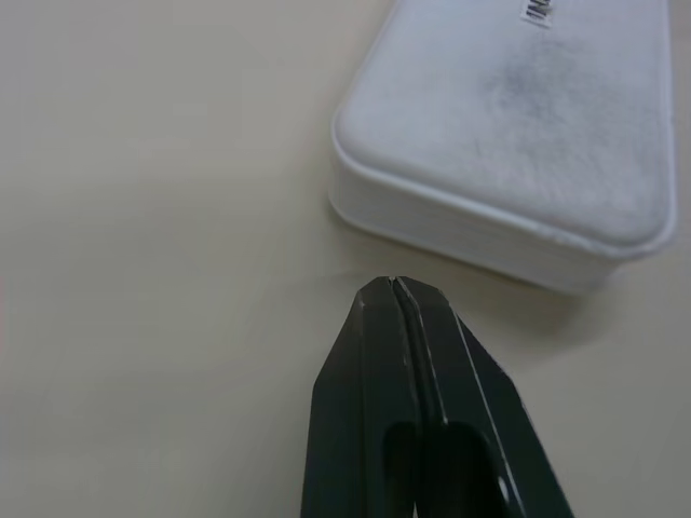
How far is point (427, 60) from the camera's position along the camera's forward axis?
106mm

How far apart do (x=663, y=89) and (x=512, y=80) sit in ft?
0.138

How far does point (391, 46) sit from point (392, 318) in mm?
76

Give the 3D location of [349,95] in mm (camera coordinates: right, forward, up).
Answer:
(1, 103, 40)

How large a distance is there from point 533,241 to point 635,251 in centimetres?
2.0

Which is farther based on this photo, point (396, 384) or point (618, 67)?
point (618, 67)

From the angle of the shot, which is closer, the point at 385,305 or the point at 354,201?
the point at 385,305

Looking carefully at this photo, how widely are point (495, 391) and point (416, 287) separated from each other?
25 millimetres

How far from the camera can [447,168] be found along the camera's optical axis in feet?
0.298

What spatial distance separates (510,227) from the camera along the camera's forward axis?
9.2cm

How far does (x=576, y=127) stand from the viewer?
99mm

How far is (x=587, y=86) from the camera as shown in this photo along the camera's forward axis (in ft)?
0.346

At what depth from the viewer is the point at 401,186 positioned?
0.094 m

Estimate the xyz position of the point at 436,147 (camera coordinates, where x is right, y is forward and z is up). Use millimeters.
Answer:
(20, 93, 25)

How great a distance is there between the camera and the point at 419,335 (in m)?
0.067

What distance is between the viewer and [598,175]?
93mm

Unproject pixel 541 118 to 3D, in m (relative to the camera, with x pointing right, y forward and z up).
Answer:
(0.046, 0.099, 0.034)

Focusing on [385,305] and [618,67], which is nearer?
[385,305]

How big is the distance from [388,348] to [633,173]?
0.240 feet

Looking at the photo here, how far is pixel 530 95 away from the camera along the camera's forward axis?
0.102 m

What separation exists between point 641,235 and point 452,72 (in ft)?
0.187
